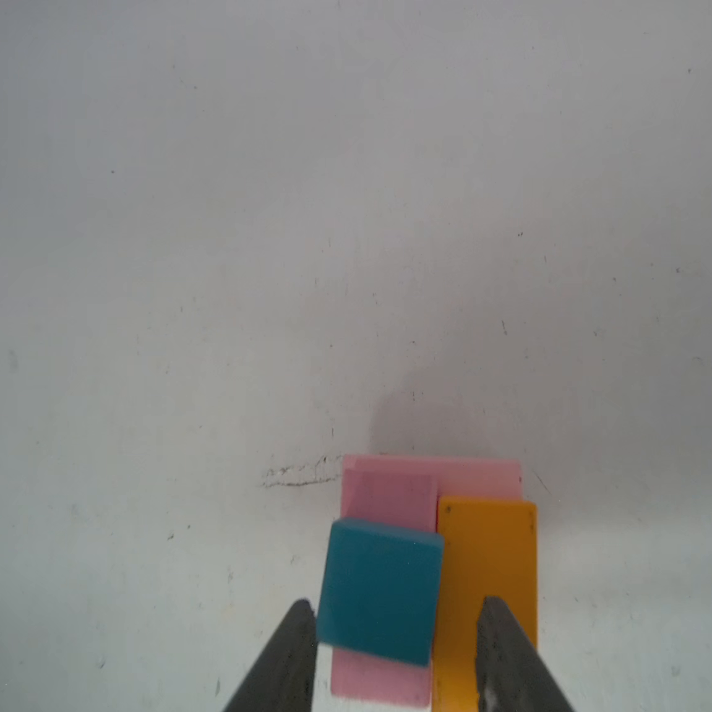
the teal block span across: 3.0 cm
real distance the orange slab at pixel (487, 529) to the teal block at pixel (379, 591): 3.4 cm
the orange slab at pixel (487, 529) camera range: 11.7 cm
